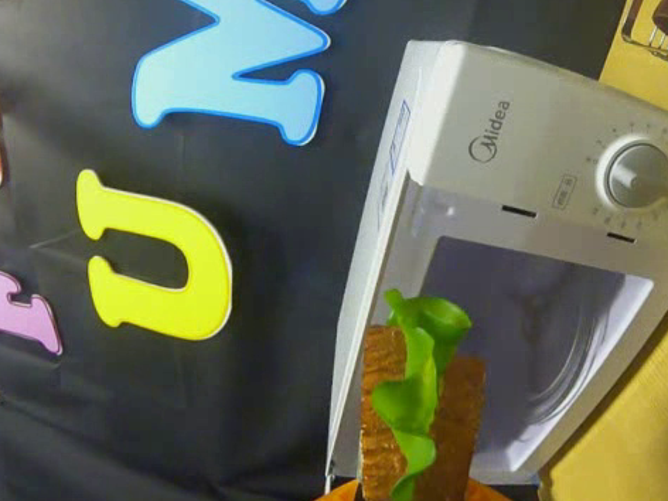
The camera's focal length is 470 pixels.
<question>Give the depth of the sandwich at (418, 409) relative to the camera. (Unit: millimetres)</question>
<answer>About 102 mm</answer>
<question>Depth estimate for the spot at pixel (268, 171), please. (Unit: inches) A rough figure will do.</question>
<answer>About 24 in</answer>
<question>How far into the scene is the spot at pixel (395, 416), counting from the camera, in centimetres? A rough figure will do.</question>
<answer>About 10 cm</answer>
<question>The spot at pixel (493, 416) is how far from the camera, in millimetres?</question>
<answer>About 431 mm</answer>
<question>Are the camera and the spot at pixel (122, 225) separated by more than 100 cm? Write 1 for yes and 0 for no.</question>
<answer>0</answer>
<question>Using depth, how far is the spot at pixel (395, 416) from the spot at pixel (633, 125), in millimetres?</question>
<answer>About 194 mm</answer>
